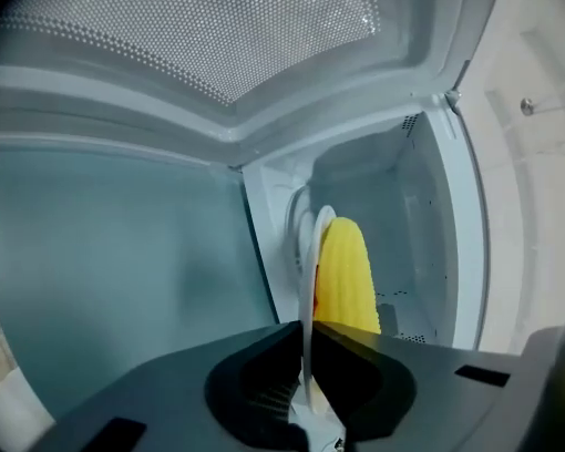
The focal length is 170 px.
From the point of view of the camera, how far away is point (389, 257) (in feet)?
1.093

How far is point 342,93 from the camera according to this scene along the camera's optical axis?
106 millimetres

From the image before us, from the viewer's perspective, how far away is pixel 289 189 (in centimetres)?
23.1

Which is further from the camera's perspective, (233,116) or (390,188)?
(390,188)

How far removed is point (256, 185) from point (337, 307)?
0.519 feet

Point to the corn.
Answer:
[347,277]

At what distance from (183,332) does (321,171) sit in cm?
30.0

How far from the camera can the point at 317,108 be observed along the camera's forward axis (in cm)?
12.2

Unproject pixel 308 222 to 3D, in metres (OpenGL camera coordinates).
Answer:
(0.042, 0.007, -0.270)

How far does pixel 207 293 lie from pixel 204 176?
11.6 cm

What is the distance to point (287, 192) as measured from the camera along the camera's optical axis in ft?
0.737

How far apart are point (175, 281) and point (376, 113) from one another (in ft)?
0.728

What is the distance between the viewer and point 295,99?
0.112 m

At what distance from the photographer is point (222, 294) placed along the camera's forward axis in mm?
156

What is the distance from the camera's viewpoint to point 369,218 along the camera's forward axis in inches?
13.71

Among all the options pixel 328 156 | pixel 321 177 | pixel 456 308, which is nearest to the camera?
pixel 456 308

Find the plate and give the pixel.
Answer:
[309,277]

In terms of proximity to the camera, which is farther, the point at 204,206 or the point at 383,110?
the point at 204,206

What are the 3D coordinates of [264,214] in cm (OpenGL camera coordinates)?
(-2.2, 1.4, -19.9)
